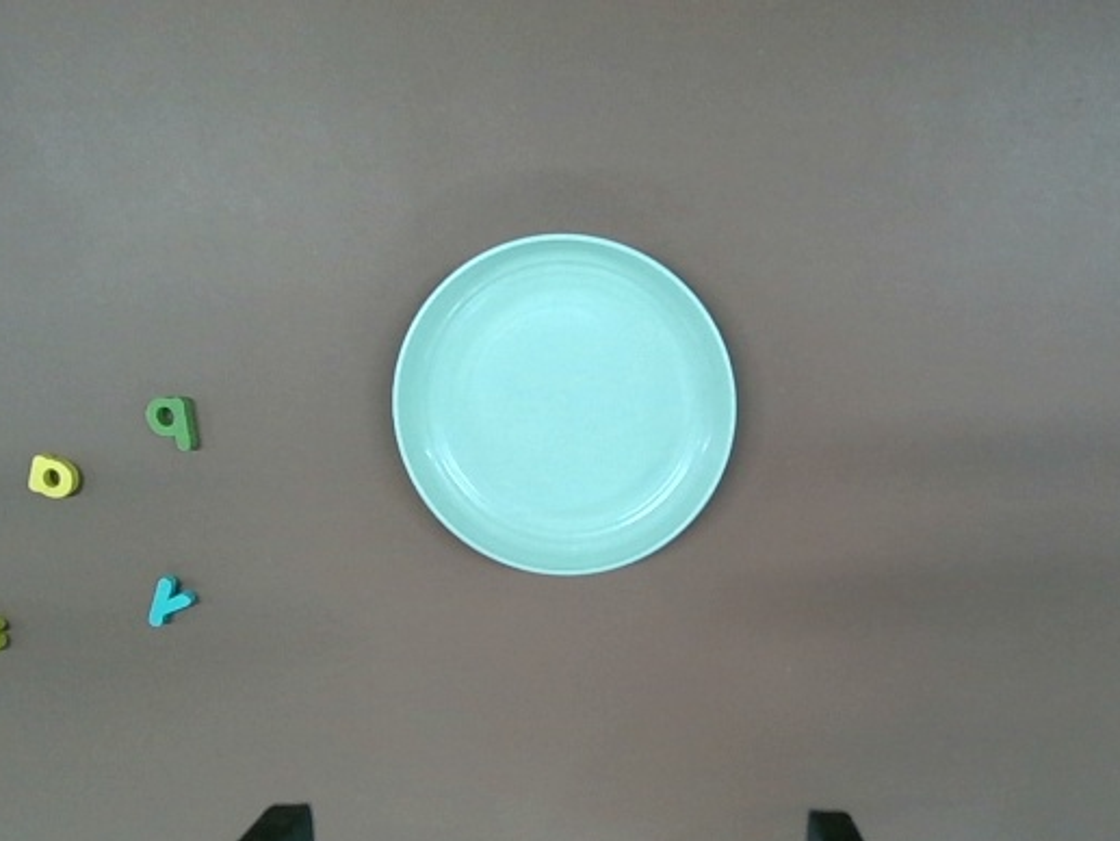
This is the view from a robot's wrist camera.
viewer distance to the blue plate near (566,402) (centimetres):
50.5
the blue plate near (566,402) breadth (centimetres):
19.8
